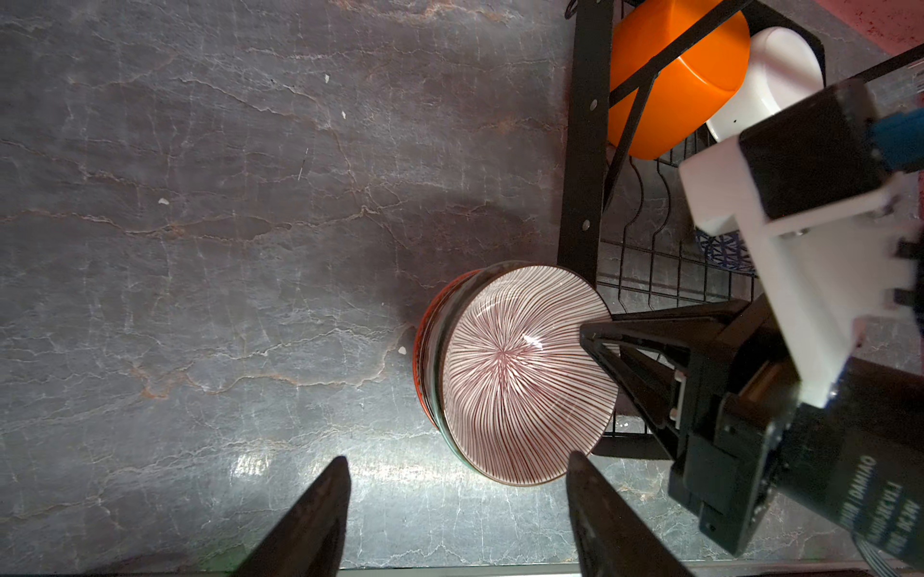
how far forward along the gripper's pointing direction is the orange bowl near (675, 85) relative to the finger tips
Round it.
8 inches
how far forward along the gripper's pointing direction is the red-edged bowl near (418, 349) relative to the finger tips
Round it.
4 inches
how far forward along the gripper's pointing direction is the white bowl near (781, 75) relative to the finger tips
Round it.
12 inches
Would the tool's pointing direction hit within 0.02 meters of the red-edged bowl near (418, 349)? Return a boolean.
False
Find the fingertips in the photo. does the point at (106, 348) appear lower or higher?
Higher
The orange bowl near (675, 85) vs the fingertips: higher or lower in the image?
Higher
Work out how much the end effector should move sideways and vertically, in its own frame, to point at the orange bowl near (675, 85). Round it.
Right 6 inches, then up 4 inches
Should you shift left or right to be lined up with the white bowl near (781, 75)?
Right
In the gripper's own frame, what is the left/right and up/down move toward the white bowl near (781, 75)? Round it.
Right 12 inches, then up 5 inches
